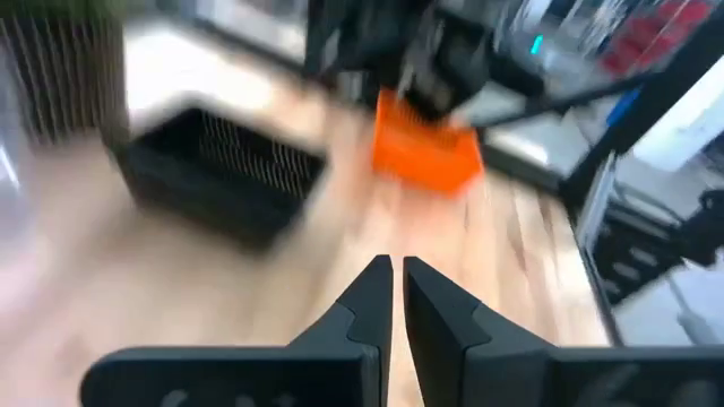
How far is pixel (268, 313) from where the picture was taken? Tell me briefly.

Depth: 31.0 centimetres.

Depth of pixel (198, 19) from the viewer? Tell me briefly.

Roughly 60.5 centimetres from the viewpoint.

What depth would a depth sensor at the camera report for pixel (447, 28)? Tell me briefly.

Around 26.0 centimetres.

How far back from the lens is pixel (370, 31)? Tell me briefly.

25.8 centimetres or so.

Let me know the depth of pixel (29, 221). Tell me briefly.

Roughly 29.5 centimetres from the viewpoint.

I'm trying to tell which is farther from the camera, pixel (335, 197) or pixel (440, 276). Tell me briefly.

The farther one is pixel (335, 197).

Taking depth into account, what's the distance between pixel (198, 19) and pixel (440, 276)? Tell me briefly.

It's about 68.1 centimetres.

